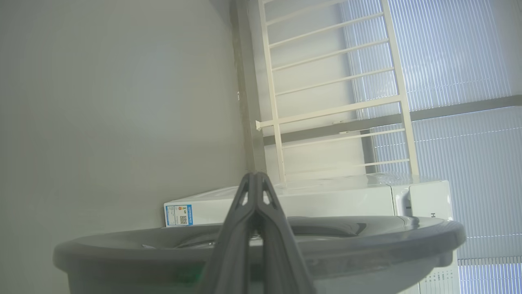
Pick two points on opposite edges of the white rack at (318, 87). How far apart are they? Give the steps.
Actual size ~ 69.0 cm
Edge pixels: (269, 91), (404, 82)
Apparent size = sqrt((404 - 269)**2 + (91 - 82)**2) = 135 px
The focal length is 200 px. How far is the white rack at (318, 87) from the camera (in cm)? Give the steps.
Distance = focal length * actual size / apparent size = 200 * 69.0 / 135 = 102.2 cm
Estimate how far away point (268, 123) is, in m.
1.162
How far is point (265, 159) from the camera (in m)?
1.221
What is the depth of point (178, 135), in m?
0.736
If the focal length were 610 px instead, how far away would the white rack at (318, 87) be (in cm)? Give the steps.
Distance = focal length * actual size / apparent size = 610 * 69.0 / 135 = 311.8 cm
